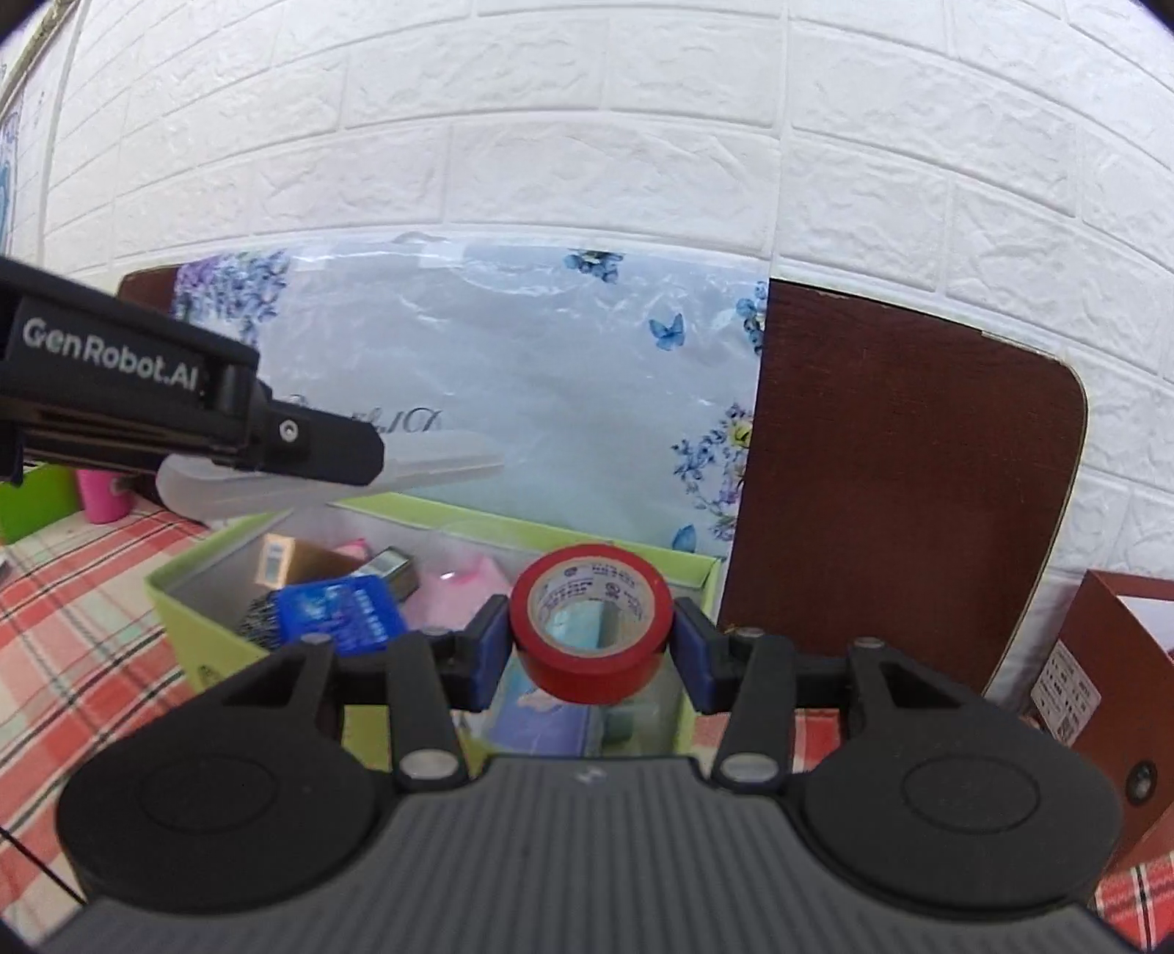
Judging by the image, how wide do you think the red tape roll is?
About 3.8 cm.
quick check: the red tape roll or the brown box located at (x=287, y=558) closer to cam?
The nearer one is the red tape roll.
